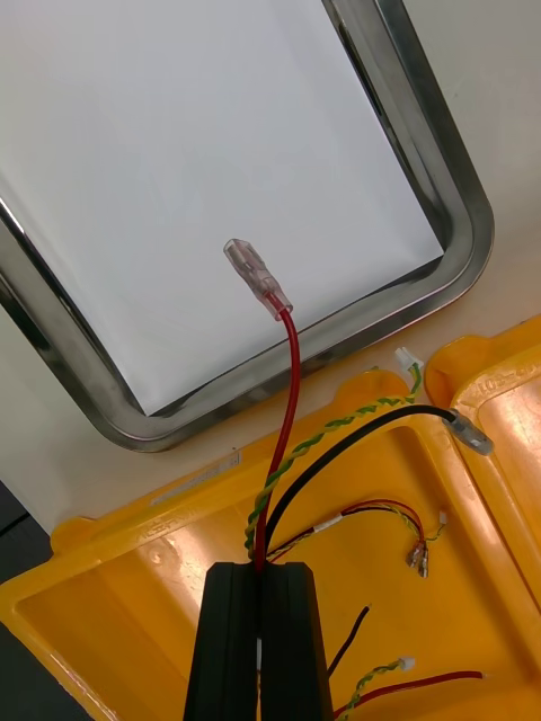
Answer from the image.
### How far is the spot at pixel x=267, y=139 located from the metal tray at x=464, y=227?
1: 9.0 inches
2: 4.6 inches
2: 4.6 inches

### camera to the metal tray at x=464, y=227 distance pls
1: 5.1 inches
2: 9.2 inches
2: 9.2 inches

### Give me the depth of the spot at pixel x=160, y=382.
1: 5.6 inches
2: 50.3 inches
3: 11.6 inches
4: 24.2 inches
3: 11.6 inches

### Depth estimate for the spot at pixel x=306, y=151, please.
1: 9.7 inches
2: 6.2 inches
1: 9.7 inches

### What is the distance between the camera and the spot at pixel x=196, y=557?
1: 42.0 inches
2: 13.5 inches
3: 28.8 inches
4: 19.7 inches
2: 13.5 inches

